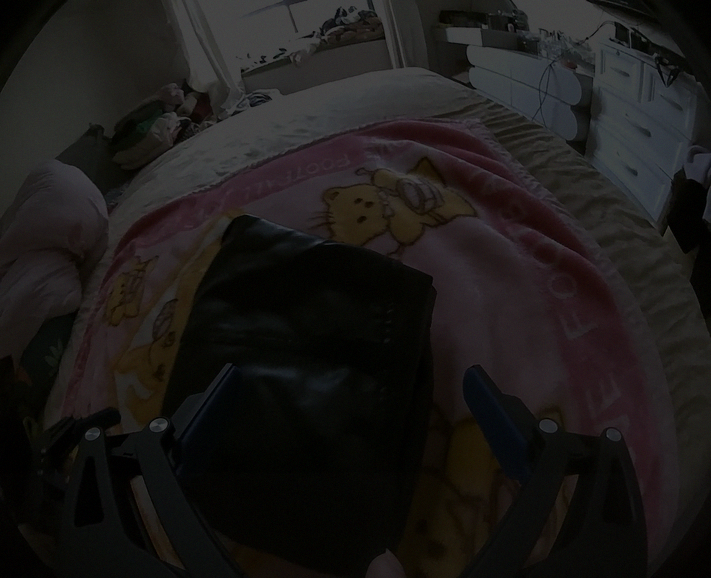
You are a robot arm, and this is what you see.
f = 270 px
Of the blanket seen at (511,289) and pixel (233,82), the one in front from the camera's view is the blanket seen at (511,289).
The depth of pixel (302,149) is 55.7 cm.
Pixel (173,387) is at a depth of 17.3 cm.
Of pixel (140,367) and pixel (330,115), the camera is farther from pixel (330,115).
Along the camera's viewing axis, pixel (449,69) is 175.3 cm out.
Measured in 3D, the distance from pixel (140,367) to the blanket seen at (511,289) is 49.6 cm.
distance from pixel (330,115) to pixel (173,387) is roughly 83.1 cm
